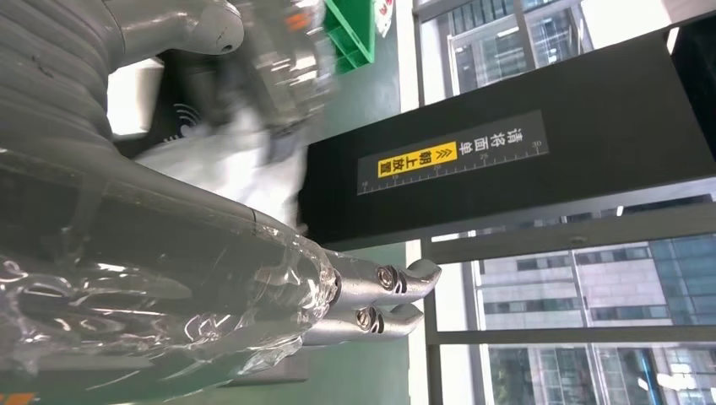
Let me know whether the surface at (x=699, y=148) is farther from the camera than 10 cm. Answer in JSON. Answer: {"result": true}
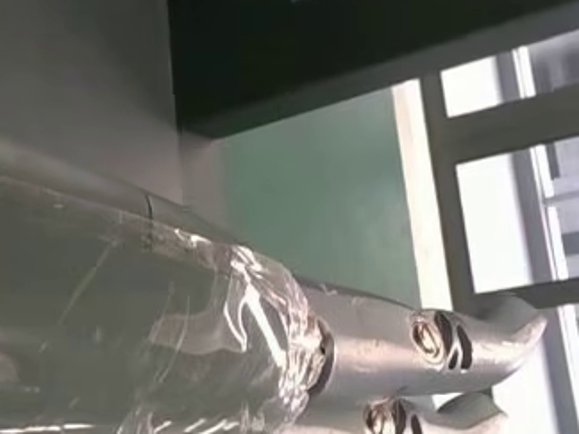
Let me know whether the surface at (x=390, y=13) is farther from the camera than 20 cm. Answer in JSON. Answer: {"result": true}
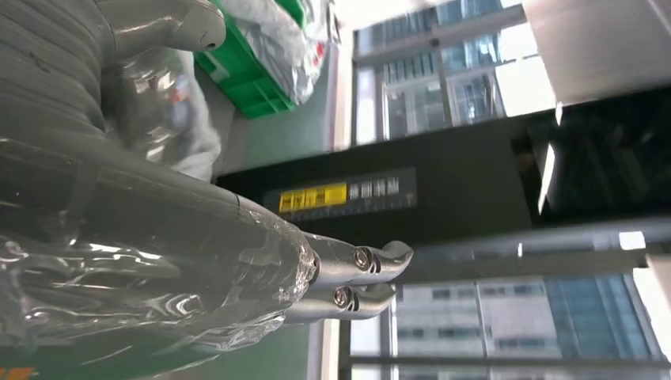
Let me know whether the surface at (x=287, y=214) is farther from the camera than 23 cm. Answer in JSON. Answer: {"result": true}
